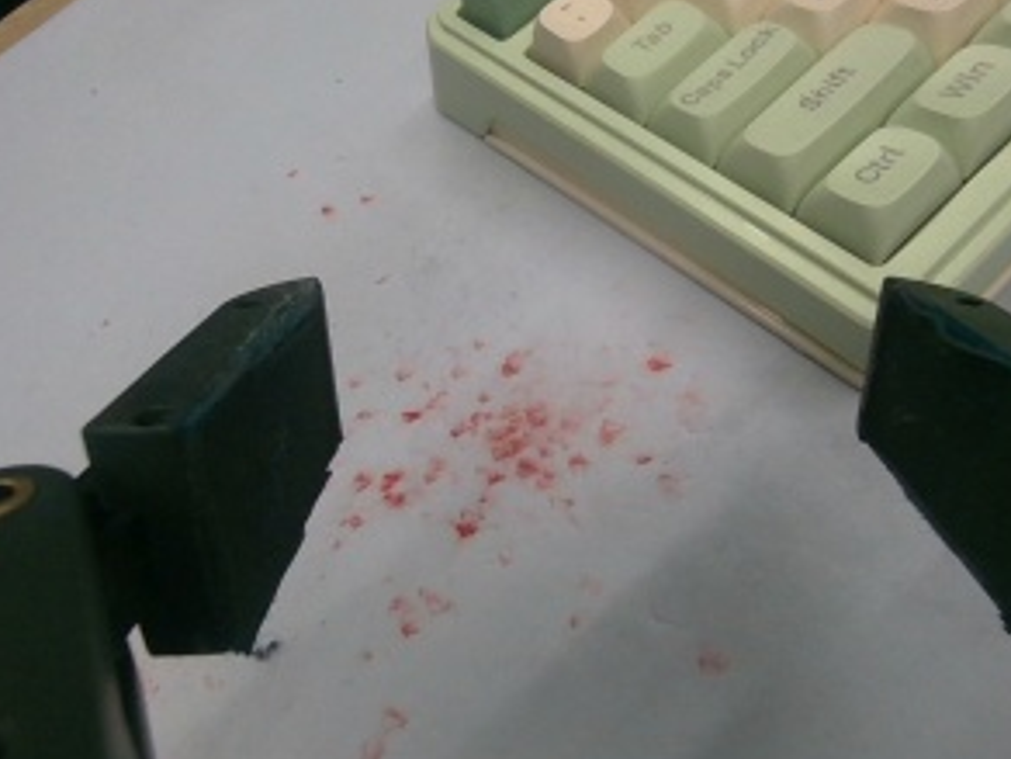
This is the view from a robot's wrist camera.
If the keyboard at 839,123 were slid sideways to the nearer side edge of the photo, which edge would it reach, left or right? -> right
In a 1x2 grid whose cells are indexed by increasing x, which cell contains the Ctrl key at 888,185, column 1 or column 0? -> column 1
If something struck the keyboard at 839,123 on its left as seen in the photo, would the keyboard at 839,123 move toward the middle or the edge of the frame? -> the edge
